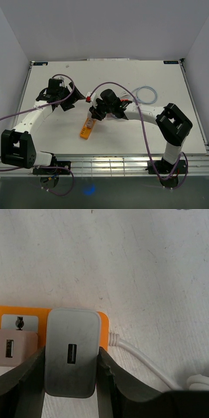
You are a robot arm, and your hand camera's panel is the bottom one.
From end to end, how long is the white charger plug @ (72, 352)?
roughly 5 centimeters

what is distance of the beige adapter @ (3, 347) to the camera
roughly 14 centimeters

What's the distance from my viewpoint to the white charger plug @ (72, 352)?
roughly 12 centimeters

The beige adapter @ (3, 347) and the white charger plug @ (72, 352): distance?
roughly 5 centimeters

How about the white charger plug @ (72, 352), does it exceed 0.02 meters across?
yes

